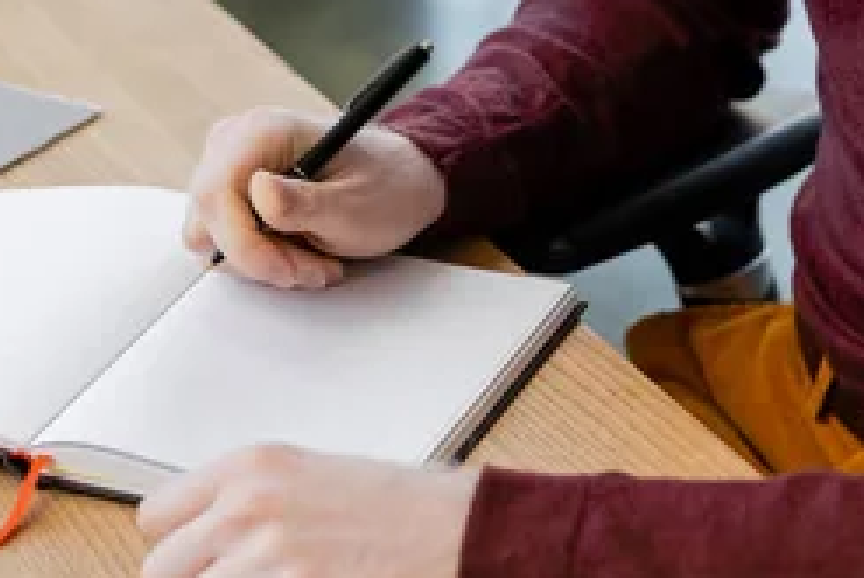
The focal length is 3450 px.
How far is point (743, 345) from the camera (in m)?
1.47
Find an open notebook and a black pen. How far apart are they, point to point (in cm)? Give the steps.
Open notebook: pixel (145, 345), depth ≈ 125.7 cm
Black pen: pixel (358, 117), depth ≈ 130.9 cm
Difference in the image plane ≈ 11.7 cm
Depth difference = 130.9 − 125.7 = 5.2 cm
Straight-line distance = √(difference in the image plane² + depth difference²) = √(11.7² + 5.2²) = 12.8 cm
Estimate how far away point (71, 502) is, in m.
1.21
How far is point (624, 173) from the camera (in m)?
1.44
